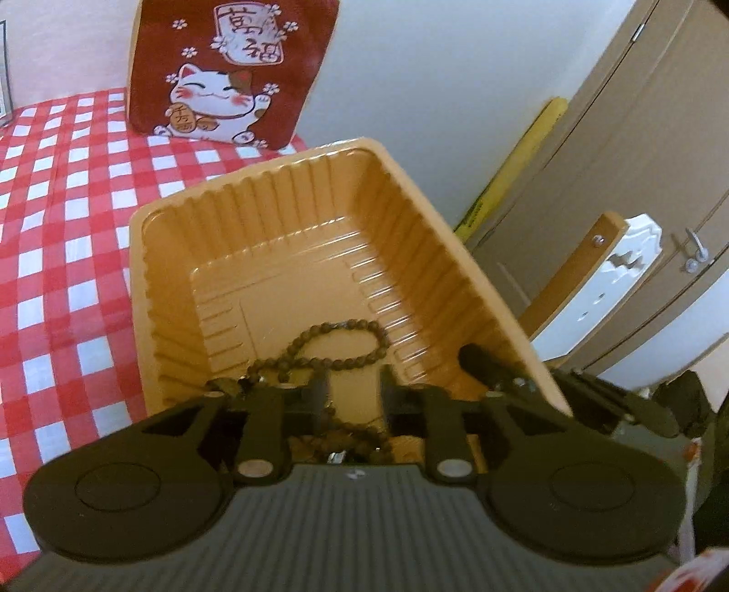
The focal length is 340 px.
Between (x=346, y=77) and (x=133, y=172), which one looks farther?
(x=346, y=77)

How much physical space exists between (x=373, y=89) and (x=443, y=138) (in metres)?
0.383

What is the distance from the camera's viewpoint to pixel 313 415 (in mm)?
91

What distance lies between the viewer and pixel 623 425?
131mm

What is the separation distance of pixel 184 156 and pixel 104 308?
0.739 ft

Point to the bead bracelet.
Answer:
[337,346]

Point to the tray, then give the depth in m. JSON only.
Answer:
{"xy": [255, 214], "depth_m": 0.270}

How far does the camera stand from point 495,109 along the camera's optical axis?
1005 millimetres

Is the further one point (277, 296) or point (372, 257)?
point (372, 257)

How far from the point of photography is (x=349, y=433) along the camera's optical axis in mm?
212

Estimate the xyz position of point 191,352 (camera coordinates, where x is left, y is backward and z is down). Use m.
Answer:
(0.114, -0.214, 0.045)

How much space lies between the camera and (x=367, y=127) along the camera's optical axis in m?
0.839

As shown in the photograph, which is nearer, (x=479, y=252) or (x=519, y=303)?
(x=519, y=303)

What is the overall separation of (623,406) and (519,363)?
76 millimetres

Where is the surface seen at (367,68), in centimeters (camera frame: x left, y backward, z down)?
(-2.9, -67.1, -50.9)

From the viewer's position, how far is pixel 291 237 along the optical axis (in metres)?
0.299

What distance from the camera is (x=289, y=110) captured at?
38.7cm

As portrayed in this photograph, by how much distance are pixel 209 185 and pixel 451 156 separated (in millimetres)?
1079

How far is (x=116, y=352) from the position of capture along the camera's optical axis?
20.6cm
